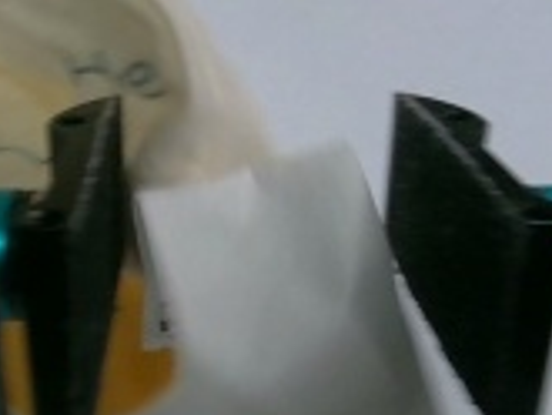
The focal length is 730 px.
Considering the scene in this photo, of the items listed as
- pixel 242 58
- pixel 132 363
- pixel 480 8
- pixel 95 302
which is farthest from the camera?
pixel 480 8

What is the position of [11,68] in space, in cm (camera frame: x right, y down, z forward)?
(-5.2, -2.7, 13.6)

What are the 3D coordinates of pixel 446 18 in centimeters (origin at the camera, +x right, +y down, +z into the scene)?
(4.6, -5.1, 19.9)

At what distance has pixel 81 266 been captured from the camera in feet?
0.239

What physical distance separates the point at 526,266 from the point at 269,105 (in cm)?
10.1

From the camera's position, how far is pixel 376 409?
0.315 feet

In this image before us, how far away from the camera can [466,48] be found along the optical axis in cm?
19.6

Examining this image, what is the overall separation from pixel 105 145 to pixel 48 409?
0.031 meters

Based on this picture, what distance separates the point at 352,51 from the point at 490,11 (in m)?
0.047

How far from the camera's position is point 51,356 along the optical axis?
0.073 m

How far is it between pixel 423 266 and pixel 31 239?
0.163ft

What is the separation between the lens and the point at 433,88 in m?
0.186

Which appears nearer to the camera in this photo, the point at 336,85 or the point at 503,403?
the point at 503,403

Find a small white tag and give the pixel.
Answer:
(296,316)

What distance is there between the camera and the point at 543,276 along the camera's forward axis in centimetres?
7.7

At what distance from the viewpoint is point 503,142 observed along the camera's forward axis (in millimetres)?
184

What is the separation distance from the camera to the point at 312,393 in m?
0.094

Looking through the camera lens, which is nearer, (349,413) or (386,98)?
(349,413)
